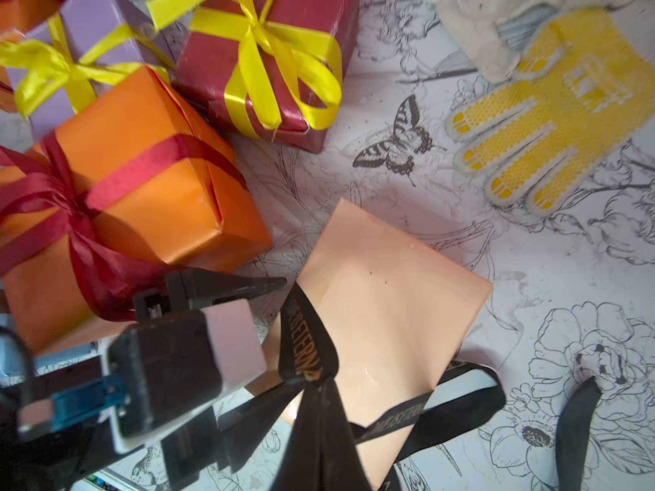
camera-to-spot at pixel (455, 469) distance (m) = 0.26
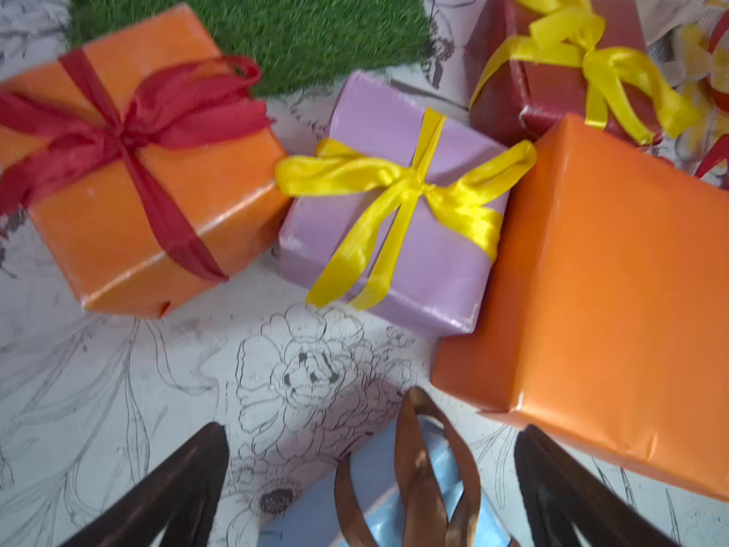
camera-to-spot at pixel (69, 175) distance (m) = 0.16
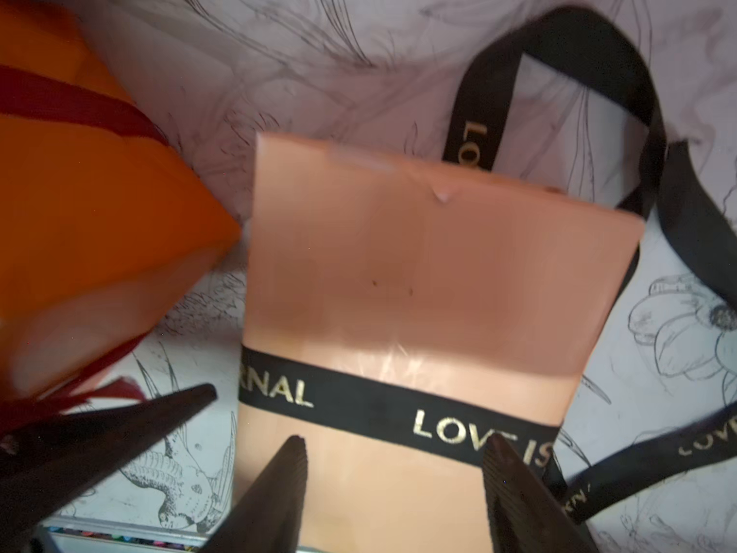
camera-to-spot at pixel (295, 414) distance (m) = 0.14
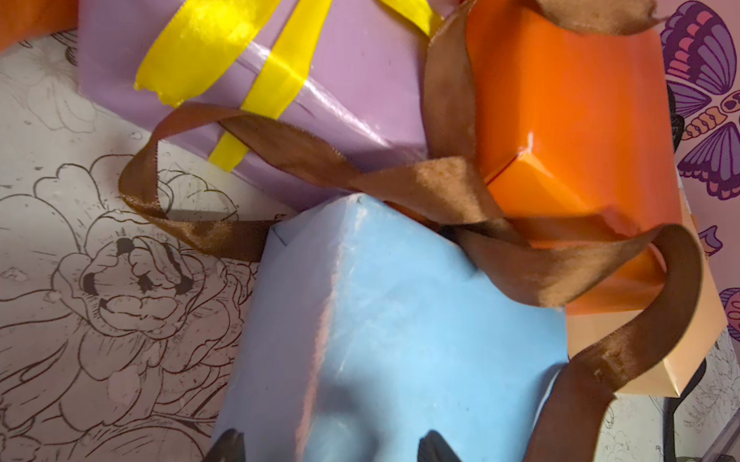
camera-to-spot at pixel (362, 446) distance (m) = 0.10
